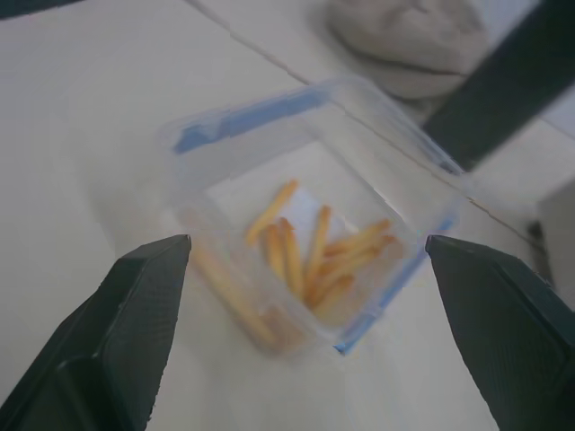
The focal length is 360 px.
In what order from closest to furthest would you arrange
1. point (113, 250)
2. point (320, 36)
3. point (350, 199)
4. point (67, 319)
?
point (67, 319) → point (113, 250) → point (350, 199) → point (320, 36)

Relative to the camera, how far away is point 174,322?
0.087 meters

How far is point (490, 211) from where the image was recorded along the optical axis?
323 millimetres

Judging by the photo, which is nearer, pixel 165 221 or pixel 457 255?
pixel 457 255

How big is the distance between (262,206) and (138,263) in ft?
0.530

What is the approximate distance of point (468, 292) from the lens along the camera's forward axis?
0.080 metres

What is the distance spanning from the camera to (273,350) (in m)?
0.179

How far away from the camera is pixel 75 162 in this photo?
20.1 cm

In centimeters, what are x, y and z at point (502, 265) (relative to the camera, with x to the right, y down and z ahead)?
(4.4, 1.0, 7.2)

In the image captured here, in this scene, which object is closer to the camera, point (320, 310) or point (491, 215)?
point (320, 310)

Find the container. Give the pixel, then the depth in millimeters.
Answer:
(315,225), 232 millimeters

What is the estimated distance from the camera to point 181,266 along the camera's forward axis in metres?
0.093

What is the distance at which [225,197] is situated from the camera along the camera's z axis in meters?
0.222

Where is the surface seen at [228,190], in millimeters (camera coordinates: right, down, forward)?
(-37, -17, 226)

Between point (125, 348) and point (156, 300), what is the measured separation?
1.5cm

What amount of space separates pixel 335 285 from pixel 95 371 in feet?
0.530

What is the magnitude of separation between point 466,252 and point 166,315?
0.071 metres

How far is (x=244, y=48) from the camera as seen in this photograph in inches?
13.17
